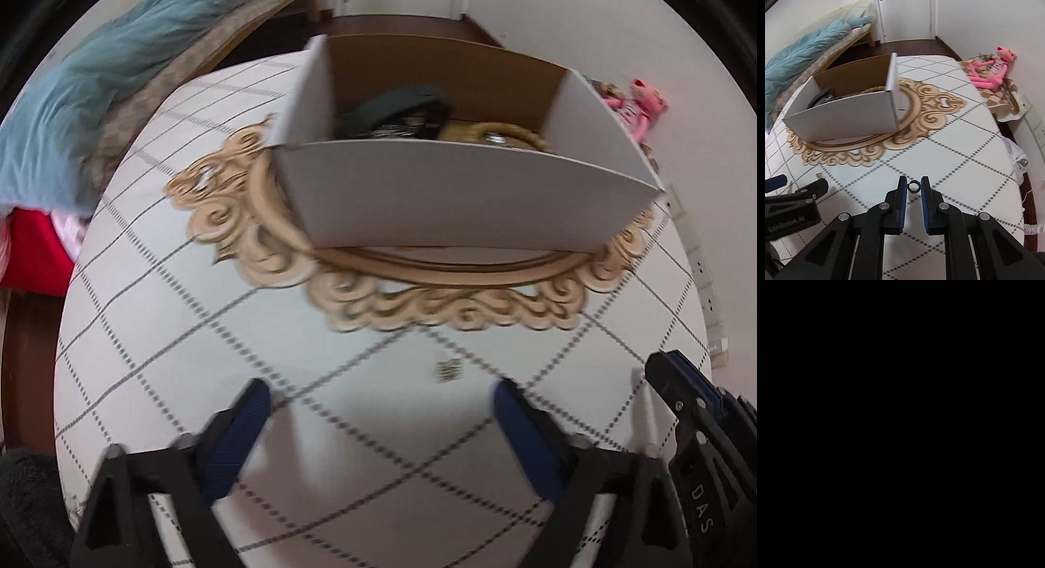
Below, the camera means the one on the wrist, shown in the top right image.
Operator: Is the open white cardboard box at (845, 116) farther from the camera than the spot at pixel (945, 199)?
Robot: yes
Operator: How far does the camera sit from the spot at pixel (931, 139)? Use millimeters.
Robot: 174 mm
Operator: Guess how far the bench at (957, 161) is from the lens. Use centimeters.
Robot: 15.3 cm
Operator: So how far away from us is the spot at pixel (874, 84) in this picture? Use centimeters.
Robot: 24.1 cm
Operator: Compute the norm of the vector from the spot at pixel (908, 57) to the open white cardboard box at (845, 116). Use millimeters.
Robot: 288 mm
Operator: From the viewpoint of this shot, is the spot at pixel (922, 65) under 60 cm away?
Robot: yes
